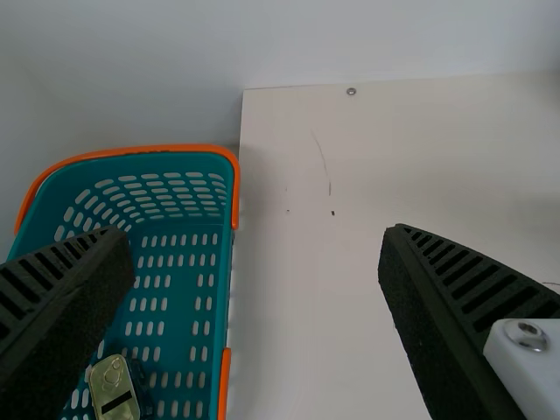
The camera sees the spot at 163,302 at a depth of 553 millimeters.
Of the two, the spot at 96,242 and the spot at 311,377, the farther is the spot at 311,377.
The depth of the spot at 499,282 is 80 millimeters.
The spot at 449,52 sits 494 millimeters from the camera.
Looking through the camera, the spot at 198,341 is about 519 millimeters away.
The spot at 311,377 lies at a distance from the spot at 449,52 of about 477 millimeters.
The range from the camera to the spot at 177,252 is 591 millimeters.
